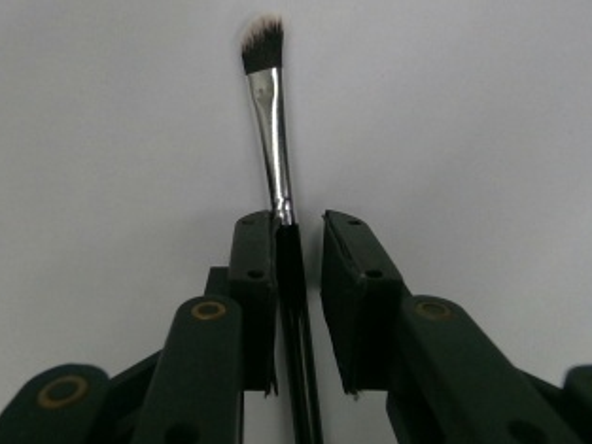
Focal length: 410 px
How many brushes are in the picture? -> One brush
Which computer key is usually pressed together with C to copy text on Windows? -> The Ctrl key
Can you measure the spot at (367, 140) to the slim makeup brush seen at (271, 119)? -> 2.6 cm.
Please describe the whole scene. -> Two dark gripper fingers reach in from the bottom of the view, with a slim brush between them. The brush has a black handle, a shiny silver section and dark bristles with paler tips. The background is a plain, light grey surface with nothing else on it.
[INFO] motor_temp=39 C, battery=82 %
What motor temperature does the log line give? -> 39 C
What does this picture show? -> A makeup brush with a black handle and a silver metal collar lies between the two dark jaws of a gripper, over a plain pale surface.
